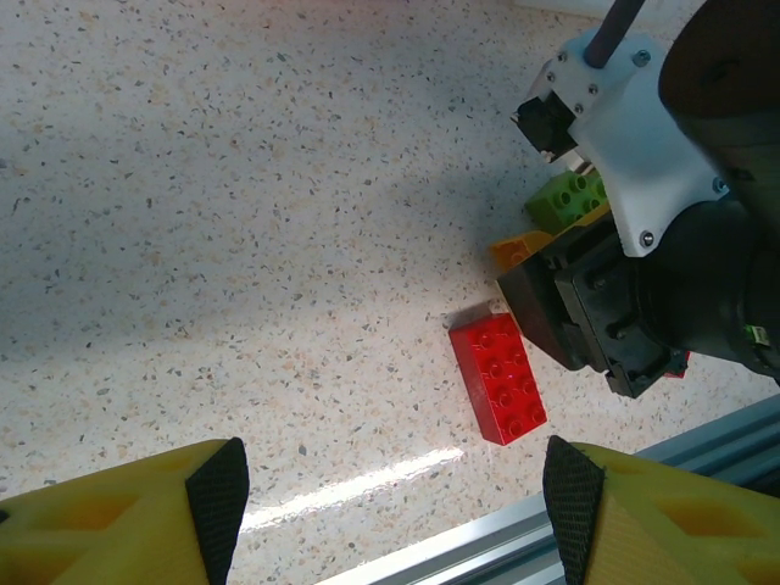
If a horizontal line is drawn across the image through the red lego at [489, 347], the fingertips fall below it.
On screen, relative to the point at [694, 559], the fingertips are higher.
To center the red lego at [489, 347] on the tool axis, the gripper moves 4.7 cm to the right and 6.3 cm down.
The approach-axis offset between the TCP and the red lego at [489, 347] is 13.7 cm.
